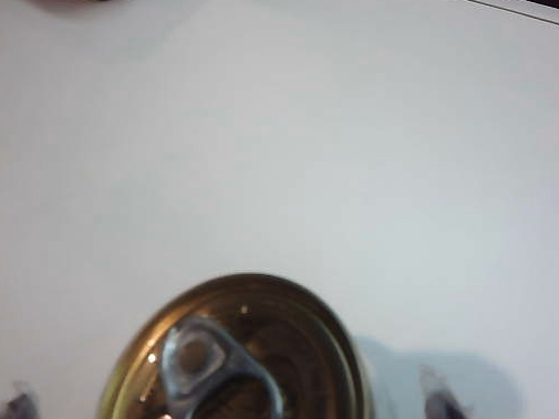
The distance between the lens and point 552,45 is 0.349 metres.
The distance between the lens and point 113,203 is 0.364 metres.
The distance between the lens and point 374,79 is 0.371 metres.
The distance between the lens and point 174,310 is 0.107 metres.
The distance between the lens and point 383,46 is 0.386 metres.
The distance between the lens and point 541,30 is 0.359 metres.
